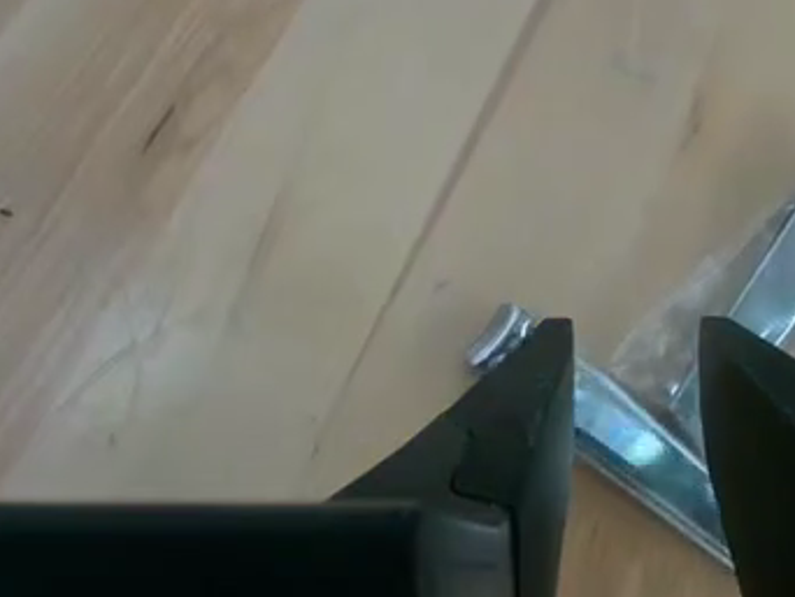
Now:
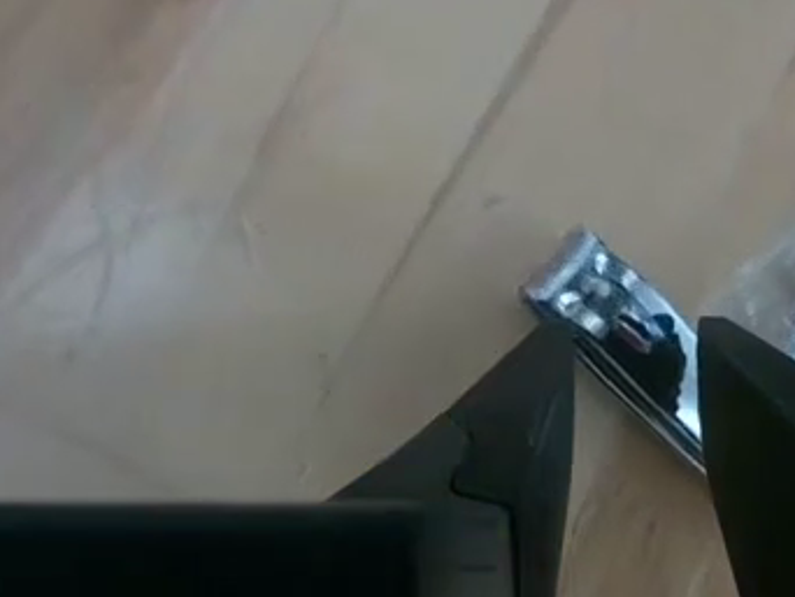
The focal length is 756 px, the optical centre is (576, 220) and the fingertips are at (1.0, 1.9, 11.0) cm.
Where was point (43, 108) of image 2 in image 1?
[78, 249]
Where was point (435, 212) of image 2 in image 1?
[394, 298]
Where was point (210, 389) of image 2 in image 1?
[223, 456]
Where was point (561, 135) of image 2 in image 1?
[491, 226]
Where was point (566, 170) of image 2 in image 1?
[496, 254]
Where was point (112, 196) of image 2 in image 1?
[136, 313]
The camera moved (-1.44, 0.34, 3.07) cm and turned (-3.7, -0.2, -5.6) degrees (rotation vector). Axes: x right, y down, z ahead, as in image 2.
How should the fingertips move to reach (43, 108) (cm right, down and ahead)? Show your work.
In image 1: (78, 249)
Lens distortion: small
With the camera's turn undone = (78, 249) rotated by (3.7, 0.2, 5.6) degrees = (83, 152)
Shift in y = 152 − 108 = 44 px
Pixels from centre = 152 − 220 = -68 px
Depth = (focal length × move down − pixels from centre × move ahead) ÷ shift = (756 × 0.34 − (-68) × 3.07) ÷ 44 = (257.04 − (-208.76)) ÷ 44 = 465.8 ÷ 44 = 10.6 cm
Right of the camera = (x − centre x) × depth ÷ focal length = (43 − 576) × 10.6 ÷ 756 = -7.5 cm
Down from the camera = (y − centre y) × depth ÷ focal length = (108 − 220) × 10.6 ÷ 756 = -1.6 cm
From the fingertips = (right, down, depth) − fingertips = (-7.5, -1.6, 10.6) − (1.0, 1.9, 11.0) = (-8.5, -3.5, -0.4) cm
Would the fingertips close on that exact spot? no
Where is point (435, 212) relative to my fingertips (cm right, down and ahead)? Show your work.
In image 1: (394, 298)
Lens distortion: small
With the camera's turn undone = (394, 298) rotated by (3.7, 0.2, 5.6) degrees = (393, 231)
Shift in x = 393 − 435 = -42 px
Pixels from centre = 393 − 576 = -183 px
Depth = (focal length × move right − pixels from centre × move ahead) ÷ shift = (756 × (-1.44) − (-183) × 3.07) ÷ (-42) = (-1088.64 − (-561.81)) ÷ (-42) = -526.83 ÷ (-42) = 12.5 cm
Right of the camera = (x − centre x) × depth ÷ focal length = (435 − 576) × 12.5 ÷ 756 = -2.3 cm
Down from the camera = (y − centre y) × depth ÷ focal length = (212 − 220) × 12.5 ÷ 756 = -0.1 cm
From the fingertips = (right, down, depth) − fingertips = (-2.3, -0.1, 12.5) − (1.0, 1.9, 11.0) = (-3.3, -2.0, 1.5) cm
Would the fingertips close on that exact spot? no
